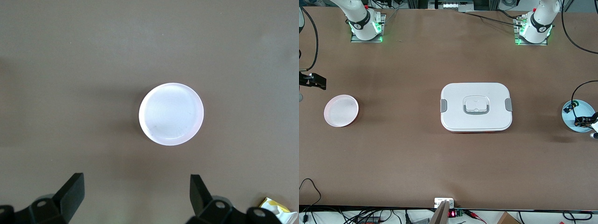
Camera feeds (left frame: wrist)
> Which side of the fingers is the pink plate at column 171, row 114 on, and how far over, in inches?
My estimate is 3.0 inches right.
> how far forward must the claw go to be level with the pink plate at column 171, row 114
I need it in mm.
Around 368 millimetres forward.
